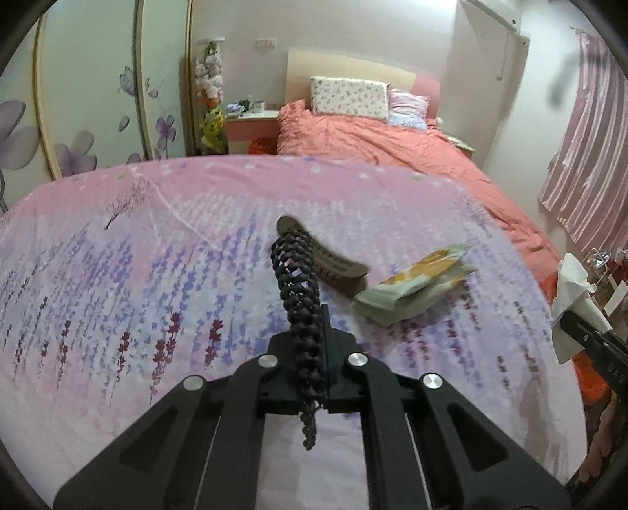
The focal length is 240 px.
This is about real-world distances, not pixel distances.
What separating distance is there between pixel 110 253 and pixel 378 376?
0.29 metres

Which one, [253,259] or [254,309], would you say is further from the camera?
[253,259]

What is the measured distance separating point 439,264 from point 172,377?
0.25m

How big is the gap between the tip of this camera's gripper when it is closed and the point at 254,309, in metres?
0.07

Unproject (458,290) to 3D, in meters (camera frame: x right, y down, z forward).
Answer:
(0.157, 0.037, 0.224)

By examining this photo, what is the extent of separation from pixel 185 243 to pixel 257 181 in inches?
5.87

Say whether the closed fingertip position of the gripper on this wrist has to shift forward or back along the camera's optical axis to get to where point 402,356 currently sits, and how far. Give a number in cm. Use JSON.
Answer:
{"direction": "forward", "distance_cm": 4.0}

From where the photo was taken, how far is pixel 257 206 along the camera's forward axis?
288 millimetres

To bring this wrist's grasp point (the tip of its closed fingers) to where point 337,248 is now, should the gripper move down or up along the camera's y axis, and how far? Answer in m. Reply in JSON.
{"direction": "up", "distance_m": 0.042}

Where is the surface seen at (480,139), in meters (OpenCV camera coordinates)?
(2.043, -1.417, 2.158)

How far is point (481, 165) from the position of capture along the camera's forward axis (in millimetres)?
2416

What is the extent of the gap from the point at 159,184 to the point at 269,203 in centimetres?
19.4

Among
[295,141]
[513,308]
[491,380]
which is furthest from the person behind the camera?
[295,141]

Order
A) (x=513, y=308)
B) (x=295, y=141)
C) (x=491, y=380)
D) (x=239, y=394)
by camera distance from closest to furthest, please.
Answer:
(x=239, y=394) → (x=491, y=380) → (x=513, y=308) → (x=295, y=141)

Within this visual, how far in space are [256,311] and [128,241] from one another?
185 mm

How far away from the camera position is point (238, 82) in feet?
5.31

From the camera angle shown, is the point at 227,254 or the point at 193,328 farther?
the point at 227,254

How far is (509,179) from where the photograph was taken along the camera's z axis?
2.04m

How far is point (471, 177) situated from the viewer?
121.4 centimetres

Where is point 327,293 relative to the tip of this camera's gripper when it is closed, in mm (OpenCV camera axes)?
(13, -3, 77)

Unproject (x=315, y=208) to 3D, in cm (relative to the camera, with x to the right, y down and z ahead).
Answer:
(0.4, -5.9, 29.6)

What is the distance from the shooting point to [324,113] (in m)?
1.64

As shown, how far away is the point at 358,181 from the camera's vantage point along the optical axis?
0.36m

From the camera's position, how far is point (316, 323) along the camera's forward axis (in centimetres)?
9.0

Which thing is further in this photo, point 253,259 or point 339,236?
point 339,236

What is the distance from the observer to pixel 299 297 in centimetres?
9.7

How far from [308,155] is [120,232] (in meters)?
0.98
